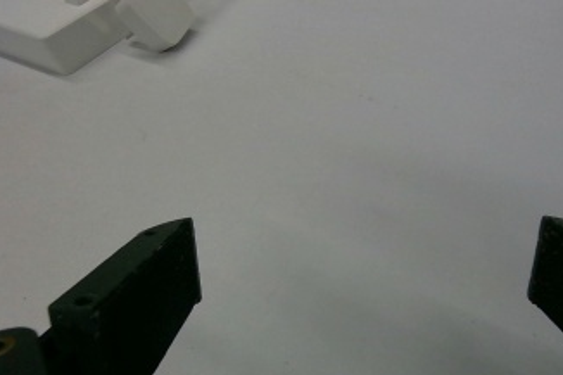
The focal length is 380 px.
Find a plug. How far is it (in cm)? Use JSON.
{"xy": [159, 21], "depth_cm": 22.4}
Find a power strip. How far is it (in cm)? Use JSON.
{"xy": [44, 30], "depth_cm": 21.7}
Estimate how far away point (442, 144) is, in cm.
17.6
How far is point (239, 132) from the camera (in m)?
0.19
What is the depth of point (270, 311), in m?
0.13
